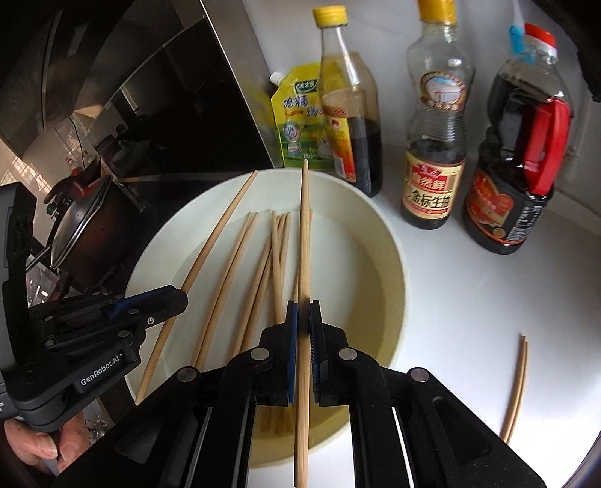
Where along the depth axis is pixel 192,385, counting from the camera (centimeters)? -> 6.0 centimeters
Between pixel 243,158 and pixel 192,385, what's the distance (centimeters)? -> 37.5 centimeters
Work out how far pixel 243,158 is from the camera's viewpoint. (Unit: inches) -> 14.4 inches
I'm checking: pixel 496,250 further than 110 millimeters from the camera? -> yes
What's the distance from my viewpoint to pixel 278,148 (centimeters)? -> 36.1 centimeters
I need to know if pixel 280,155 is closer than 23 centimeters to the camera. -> no
